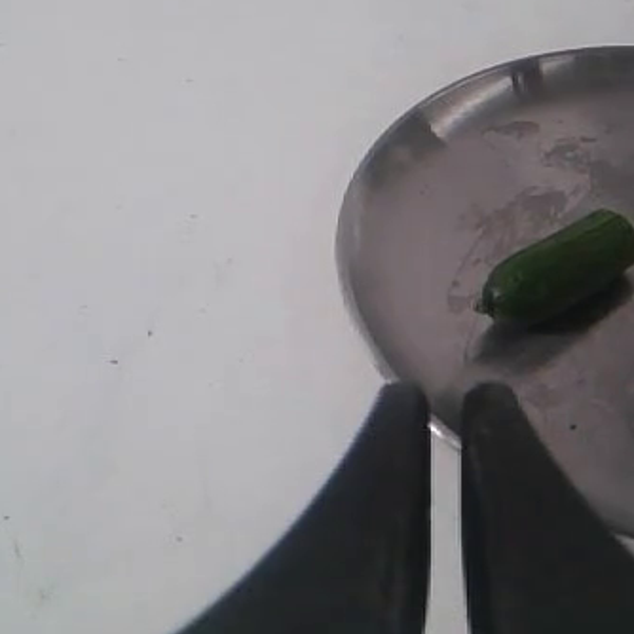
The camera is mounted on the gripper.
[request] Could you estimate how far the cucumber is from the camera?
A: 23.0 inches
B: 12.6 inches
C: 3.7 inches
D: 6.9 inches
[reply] B
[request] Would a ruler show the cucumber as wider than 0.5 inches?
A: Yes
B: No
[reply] A
